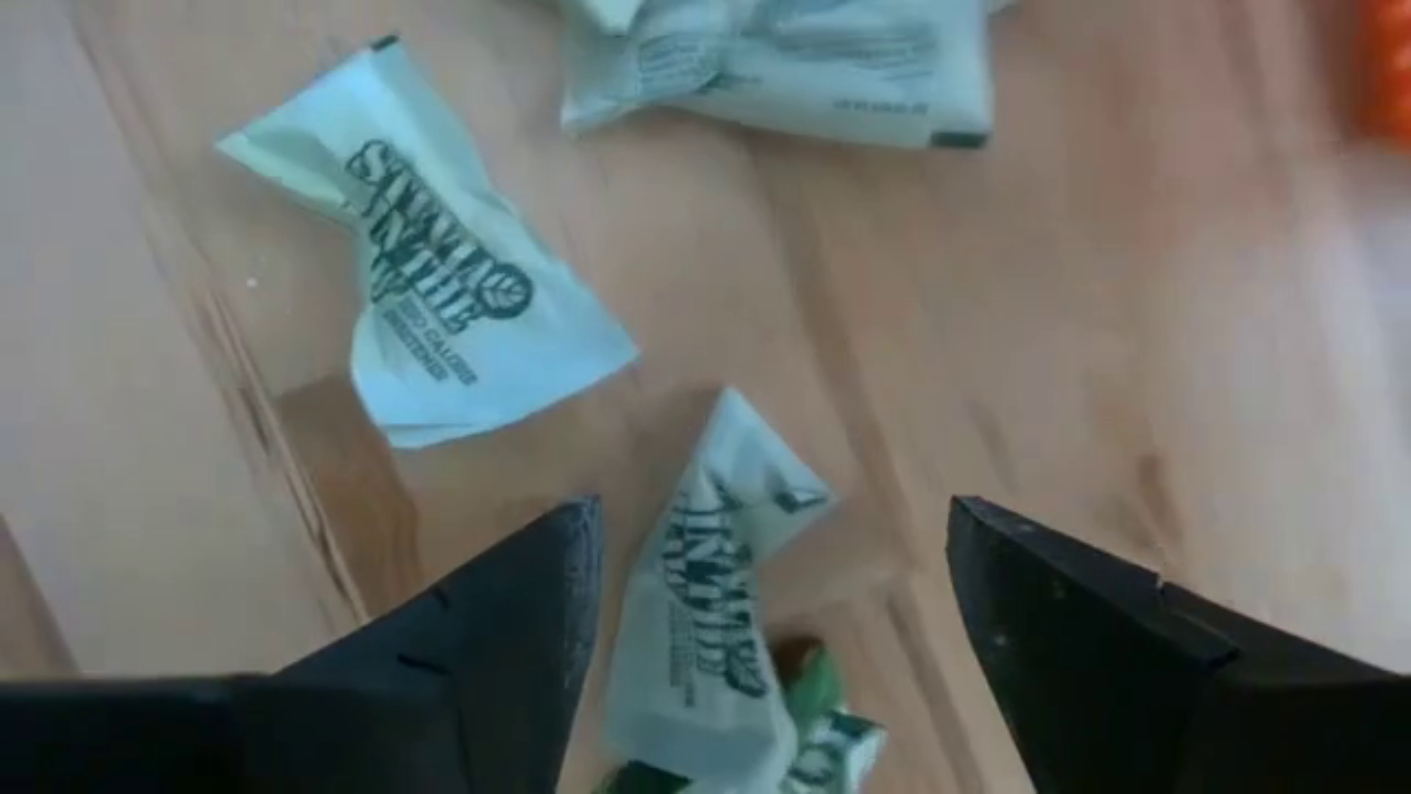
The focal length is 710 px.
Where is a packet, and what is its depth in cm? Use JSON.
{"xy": [488, 334], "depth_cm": 10.2}
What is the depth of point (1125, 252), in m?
0.115
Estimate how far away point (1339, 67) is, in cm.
11.4
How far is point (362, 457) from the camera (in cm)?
11.1
